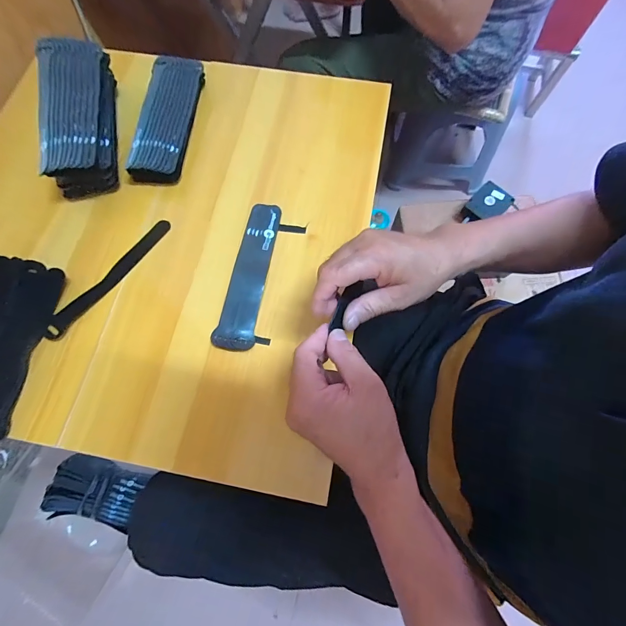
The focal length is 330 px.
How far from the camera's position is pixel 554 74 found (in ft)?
3.303

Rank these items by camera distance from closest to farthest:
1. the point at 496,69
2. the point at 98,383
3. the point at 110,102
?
the point at 98,383 → the point at 110,102 → the point at 496,69

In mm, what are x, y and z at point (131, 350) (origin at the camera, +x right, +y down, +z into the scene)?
(-207, 42, 375)

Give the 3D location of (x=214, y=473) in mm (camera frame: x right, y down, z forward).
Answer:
(-103, 169, 345)

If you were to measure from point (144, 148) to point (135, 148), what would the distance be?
16 mm

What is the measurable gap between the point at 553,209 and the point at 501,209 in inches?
16.31

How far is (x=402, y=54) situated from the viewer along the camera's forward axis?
0.632 metres

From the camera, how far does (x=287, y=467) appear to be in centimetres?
35.6

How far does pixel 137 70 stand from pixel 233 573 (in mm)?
719

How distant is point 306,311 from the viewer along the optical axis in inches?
16.00

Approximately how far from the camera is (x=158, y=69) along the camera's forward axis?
0.483 meters

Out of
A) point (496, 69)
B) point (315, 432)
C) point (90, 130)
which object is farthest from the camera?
point (496, 69)

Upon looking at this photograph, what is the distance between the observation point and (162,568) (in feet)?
1.179

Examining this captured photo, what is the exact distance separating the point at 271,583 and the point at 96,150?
0.561 m

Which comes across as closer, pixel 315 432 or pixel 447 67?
pixel 315 432

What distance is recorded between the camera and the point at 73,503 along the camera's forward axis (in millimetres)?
705

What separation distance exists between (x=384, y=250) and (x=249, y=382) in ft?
0.714

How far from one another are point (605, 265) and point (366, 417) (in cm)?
22.6

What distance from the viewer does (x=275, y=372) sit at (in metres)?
0.388

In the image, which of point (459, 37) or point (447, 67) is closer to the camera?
point (459, 37)

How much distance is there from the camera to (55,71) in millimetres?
433

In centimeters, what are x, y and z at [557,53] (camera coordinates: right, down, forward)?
(71.2, -75.5, 95.4)

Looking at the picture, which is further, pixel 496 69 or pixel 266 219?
pixel 496 69
